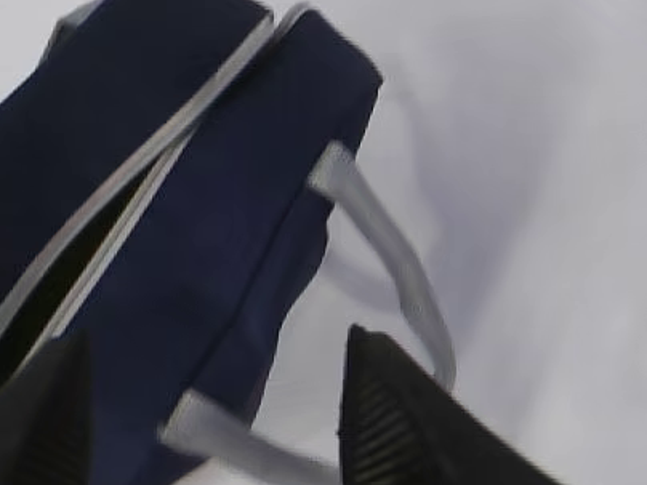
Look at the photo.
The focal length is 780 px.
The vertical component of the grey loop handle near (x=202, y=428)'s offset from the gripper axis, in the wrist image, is 10.2 cm down.
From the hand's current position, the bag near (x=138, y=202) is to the left.
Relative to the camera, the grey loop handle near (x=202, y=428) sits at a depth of 26.9 cm.
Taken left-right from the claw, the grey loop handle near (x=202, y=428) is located 0.2 cm left.
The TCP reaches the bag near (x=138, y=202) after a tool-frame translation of 2.4 cm left, 3.4 cm down and 15.4 cm forward.
